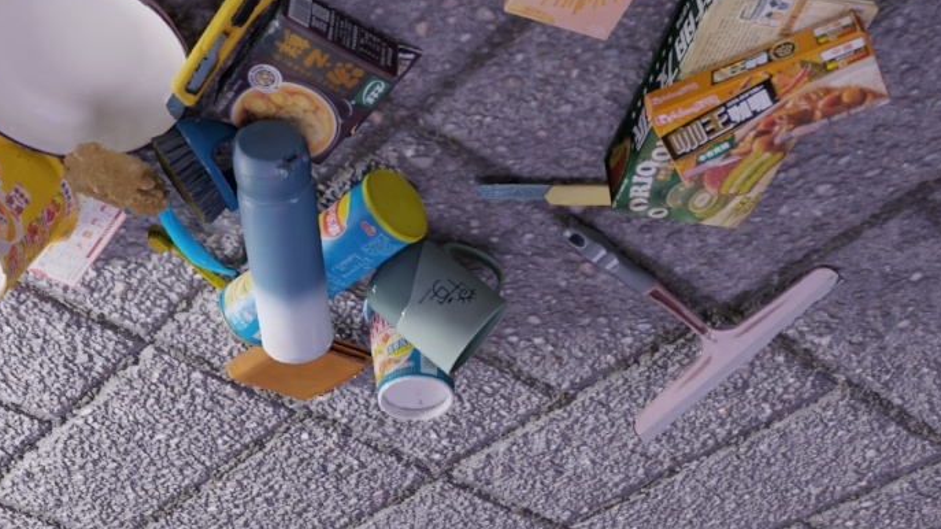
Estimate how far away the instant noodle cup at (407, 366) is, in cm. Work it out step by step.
Opposite edges: (363, 314), (454, 396)
True size parallel to the image plane ≈ 11.6 cm
Size in the image = sqrt((454 - 363)^2 + (396 - 314)^2) = 122 px
Focal length ≈ 1260 px
Depth = focal length * true size / size in the image = 1260 * 11.6 / 122 = 119.8 cm
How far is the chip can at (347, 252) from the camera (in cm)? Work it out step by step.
Opposite edges: (225, 320), (417, 192)
True size parallel to the image plane ≈ 20.7 cm
Size in the image = sqrt((417 - 225)^2 + (320 - 192)^2) = 231 px
Depth = focal length * true size / size in the image = 1260 * 20.7 / 231 = 112.9 cm
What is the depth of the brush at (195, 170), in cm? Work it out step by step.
Opposite edges: (202, 117), (202, 222)
True size parallel to the image plane ≈ 8.6 cm
Size in the image = 222 - 117 = 105 px
Depth = focal length * true size / size in the image = 1260 * 8.6 / 105 = 103.2 cm
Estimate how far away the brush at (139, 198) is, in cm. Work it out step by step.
Opposite edges: (63, 159), (235, 274)
True size parallel to the image plane ≈ 17.7 cm
Size in the image = sqrt((235 - 63)^2 + (274 - 159)^2) = 207 px
Depth = focal length * true size / size in the image = 1260 * 17.7 / 207 = 107.7 cm
